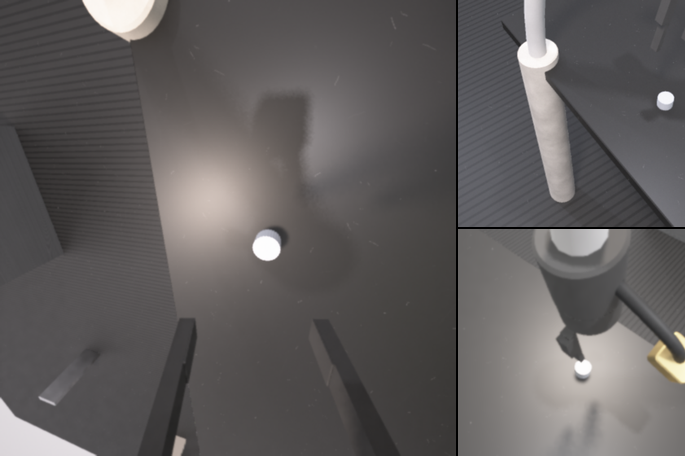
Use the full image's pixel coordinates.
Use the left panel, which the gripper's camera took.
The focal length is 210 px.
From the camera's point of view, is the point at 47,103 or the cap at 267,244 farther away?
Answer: the point at 47,103
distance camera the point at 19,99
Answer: approx. 109.5 centimetres
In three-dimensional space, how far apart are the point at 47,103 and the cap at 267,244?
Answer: approx. 142.6 centimetres
